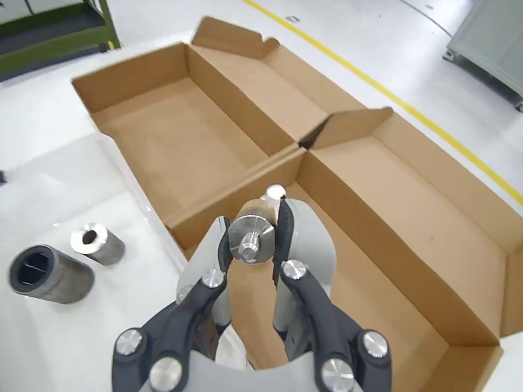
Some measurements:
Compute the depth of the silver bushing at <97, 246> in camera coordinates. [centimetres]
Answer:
25.1 cm
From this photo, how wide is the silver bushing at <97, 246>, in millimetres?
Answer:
36 mm
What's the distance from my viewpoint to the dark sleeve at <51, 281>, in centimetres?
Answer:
21.5 cm
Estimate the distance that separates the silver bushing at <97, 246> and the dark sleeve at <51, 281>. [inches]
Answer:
2.1 in
